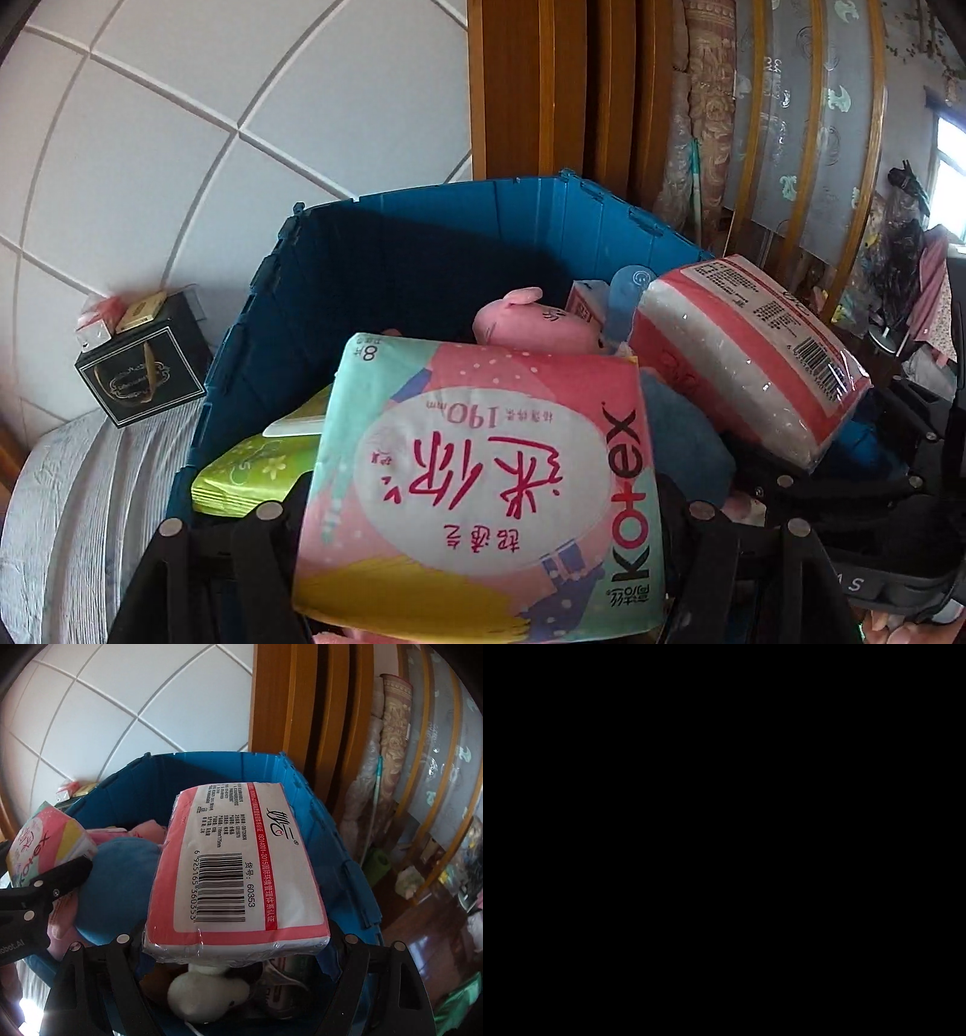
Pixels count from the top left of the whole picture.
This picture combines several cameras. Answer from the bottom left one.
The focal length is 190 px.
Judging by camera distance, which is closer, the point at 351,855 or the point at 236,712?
the point at 236,712

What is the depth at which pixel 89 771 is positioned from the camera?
0.57 meters

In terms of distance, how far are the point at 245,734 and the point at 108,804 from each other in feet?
1.85

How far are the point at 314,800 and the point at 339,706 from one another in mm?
558

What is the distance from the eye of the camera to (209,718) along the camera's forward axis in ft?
1.83

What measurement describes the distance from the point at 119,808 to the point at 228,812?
0.34 m

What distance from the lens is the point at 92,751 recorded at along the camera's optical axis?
516mm

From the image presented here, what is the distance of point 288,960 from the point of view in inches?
5.47

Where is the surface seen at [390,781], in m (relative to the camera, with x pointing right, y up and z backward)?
(0.750, 0.337, -0.635)

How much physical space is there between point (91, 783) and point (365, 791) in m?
1.25

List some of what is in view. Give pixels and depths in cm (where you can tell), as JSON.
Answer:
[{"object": "blue crate", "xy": [332, 836], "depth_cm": 16.8}, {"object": "blue plush", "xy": [117, 885]}, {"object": "Kotex pack", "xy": [45, 846]}, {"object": "white plush", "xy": [208, 993], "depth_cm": 8.2}]

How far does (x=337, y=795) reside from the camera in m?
0.71

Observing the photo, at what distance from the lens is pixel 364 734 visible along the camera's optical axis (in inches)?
20.24

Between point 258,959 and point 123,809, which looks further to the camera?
point 123,809

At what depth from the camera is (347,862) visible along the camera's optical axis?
140 mm

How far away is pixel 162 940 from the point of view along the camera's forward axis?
0.215 feet

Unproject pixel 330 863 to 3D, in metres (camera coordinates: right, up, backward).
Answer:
(0.089, -0.014, -0.165)

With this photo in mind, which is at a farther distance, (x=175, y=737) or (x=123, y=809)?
(x=175, y=737)
